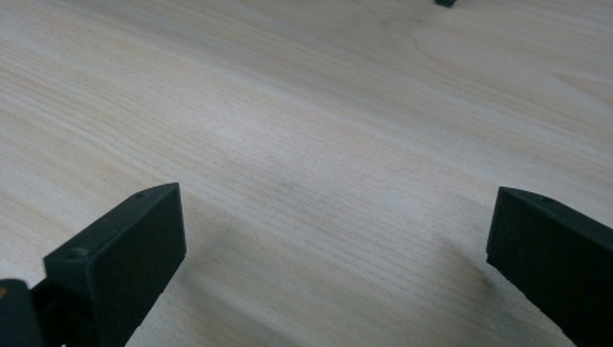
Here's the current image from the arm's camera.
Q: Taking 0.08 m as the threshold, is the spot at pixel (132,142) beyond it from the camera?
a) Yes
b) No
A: a) Yes
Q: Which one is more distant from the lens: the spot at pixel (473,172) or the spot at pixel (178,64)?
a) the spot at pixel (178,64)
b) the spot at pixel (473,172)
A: a) the spot at pixel (178,64)
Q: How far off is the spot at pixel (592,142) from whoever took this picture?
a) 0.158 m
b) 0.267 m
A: a) 0.158 m
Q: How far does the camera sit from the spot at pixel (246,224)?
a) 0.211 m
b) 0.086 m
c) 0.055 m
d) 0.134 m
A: d) 0.134 m
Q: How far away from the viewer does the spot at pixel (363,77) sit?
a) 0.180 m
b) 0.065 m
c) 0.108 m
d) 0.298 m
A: a) 0.180 m
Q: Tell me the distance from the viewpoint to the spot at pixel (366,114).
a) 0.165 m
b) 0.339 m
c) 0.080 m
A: a) 0.165 m
